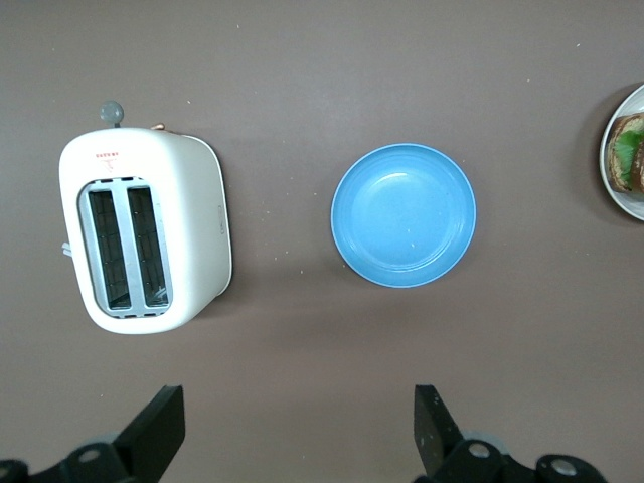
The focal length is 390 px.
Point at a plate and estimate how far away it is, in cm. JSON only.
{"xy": [404, 208], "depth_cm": 54.9}
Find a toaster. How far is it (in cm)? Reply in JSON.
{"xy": [148, 247], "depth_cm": 42.5}
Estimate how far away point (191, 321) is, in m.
0.592
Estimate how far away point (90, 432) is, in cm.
63.0
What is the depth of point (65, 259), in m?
0.577
